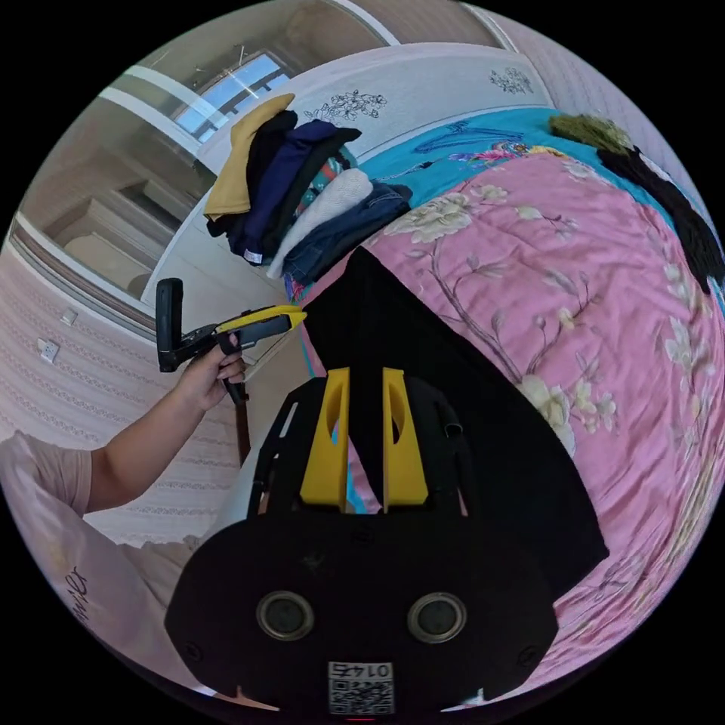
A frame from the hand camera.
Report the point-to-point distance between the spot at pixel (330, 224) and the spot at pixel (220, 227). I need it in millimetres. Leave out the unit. 273
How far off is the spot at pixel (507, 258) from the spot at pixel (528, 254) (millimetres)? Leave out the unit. 39
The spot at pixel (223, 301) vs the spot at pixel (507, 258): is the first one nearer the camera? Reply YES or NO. NO
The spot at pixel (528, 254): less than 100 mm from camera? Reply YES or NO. NO
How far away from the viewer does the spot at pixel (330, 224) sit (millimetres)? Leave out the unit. 436
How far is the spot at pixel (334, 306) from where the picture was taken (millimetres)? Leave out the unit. 394
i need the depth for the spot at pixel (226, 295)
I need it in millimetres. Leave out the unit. 1168
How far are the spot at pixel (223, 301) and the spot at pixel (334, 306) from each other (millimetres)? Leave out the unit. 1219
